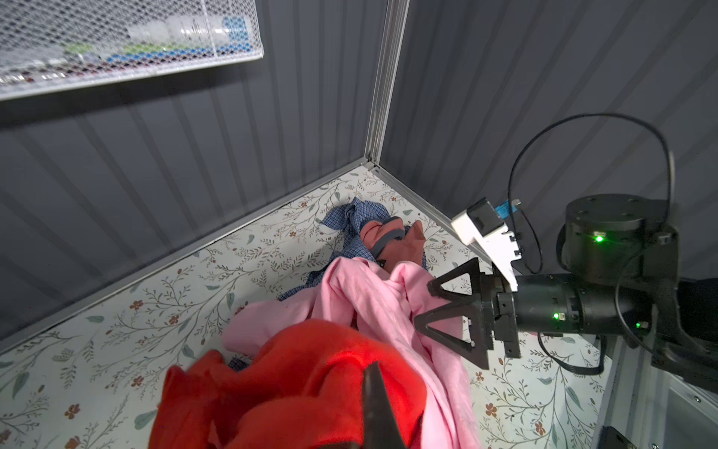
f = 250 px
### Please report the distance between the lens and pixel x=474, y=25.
19.1 in

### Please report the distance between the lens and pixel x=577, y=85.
16.5 in

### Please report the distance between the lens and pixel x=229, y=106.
17.7 in

